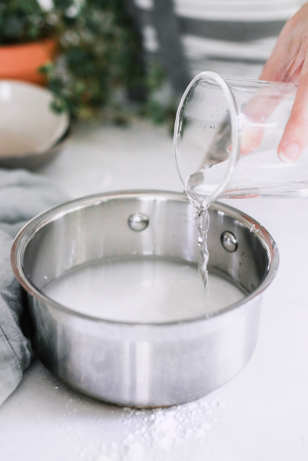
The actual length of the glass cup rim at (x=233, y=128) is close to 7.6 cm.
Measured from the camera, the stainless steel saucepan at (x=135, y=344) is 43.6 cm away.
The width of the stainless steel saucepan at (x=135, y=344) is 15.2 cm.
